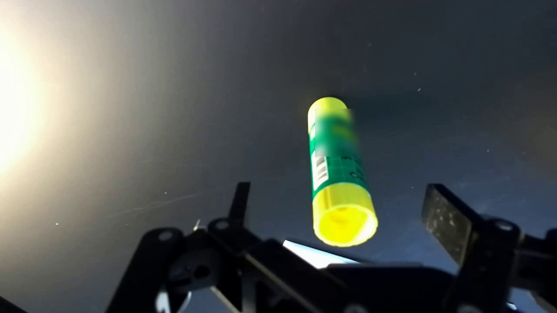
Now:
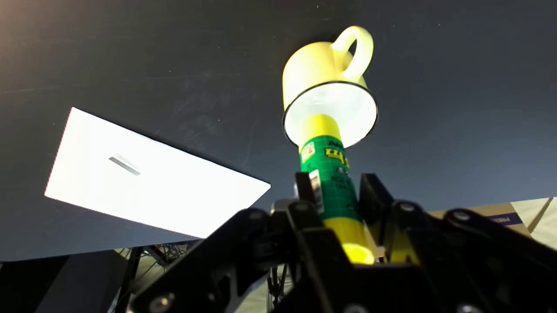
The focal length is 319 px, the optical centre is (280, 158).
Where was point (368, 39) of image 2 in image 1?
out of view
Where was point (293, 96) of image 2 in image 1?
out of view
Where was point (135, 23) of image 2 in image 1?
[385, 140]
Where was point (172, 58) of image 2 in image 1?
[420, 172]
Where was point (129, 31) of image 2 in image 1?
[374, 150]
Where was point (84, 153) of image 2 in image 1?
hidden
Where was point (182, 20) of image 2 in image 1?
[446, 126]
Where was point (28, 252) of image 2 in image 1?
out of view
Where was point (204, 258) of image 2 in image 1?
on the gripper
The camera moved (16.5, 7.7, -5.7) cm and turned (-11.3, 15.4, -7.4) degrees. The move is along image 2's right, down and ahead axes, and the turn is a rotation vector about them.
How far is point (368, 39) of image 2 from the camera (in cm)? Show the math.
In image 1: out of view, so can't triangulate
Depth ≈ 28.3 cm
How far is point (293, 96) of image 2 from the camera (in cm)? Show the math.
In image 1: out of view, so can't triangulate
Depth ≈ 30.7 cm
